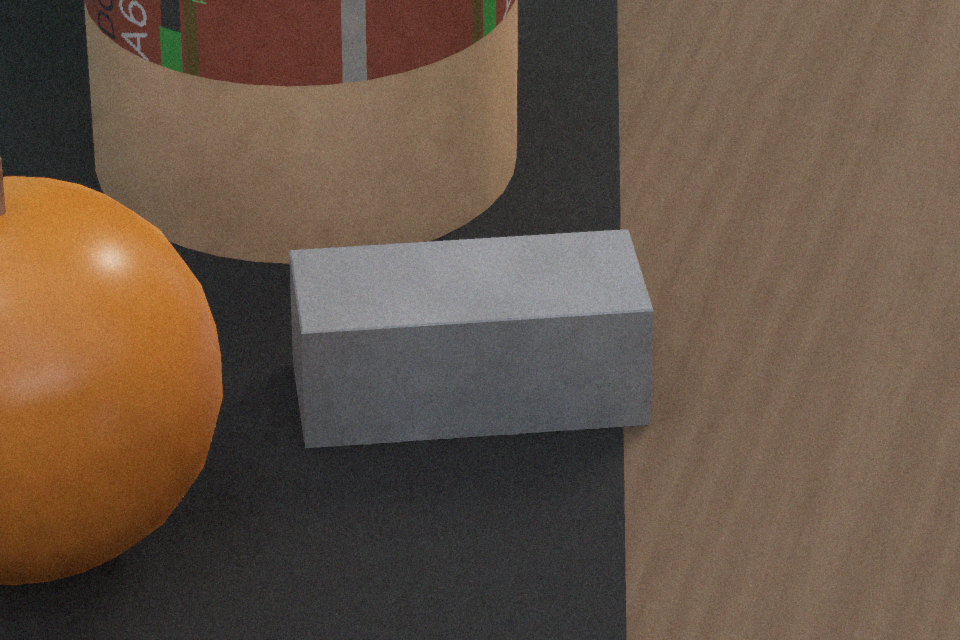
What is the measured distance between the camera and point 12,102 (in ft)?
2.458

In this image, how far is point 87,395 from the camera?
56.5 centimetres

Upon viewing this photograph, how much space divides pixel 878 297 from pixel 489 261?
86 mm

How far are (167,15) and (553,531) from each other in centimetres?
13.3

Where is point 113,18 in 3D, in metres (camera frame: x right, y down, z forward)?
(-0.072, -0.059, 0.684)

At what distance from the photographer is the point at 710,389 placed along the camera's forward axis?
65.5 centimetres

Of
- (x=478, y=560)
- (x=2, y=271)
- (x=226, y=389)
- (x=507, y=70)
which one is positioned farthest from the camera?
(x=507, y=70)

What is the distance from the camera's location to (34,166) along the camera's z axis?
0.726 m

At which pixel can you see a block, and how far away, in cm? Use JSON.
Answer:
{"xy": [470, 338], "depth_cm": 62.9}

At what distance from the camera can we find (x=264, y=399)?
25.64 inches

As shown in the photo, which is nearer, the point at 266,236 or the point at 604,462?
the point at 604,462

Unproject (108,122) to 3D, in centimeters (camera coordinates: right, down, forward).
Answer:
(-7.5, -4.0, 70.1)

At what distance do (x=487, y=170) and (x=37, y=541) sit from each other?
165 mm

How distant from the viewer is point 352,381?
2.069 ft

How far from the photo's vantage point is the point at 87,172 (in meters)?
0.724

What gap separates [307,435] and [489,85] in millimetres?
97

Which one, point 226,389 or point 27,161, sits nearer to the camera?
point 226,389

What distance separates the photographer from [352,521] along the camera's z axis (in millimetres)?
618
